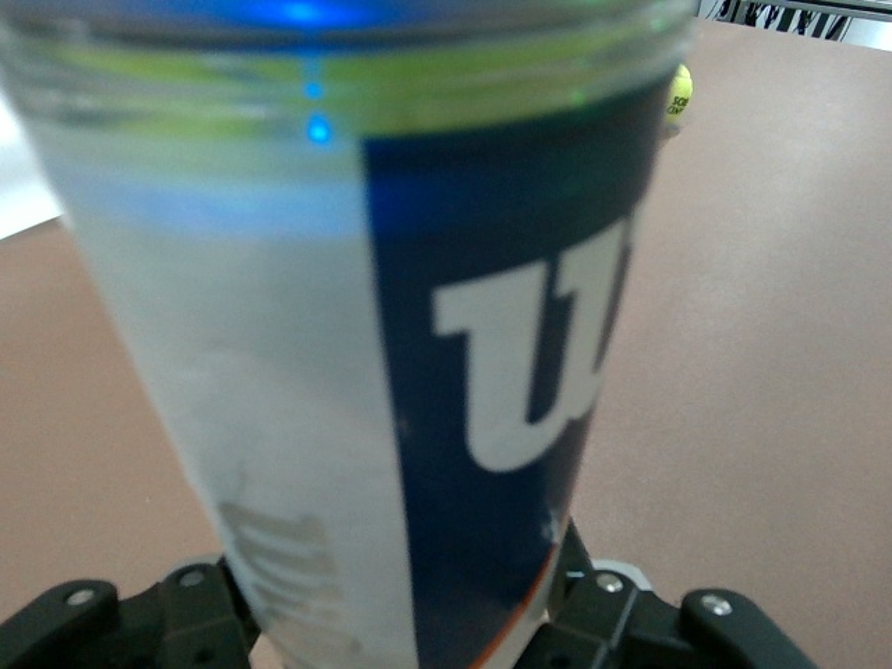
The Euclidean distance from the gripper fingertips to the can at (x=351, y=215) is 11.8 cm.
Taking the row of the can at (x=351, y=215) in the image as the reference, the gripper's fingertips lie below it.
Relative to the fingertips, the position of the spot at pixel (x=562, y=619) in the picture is lower.
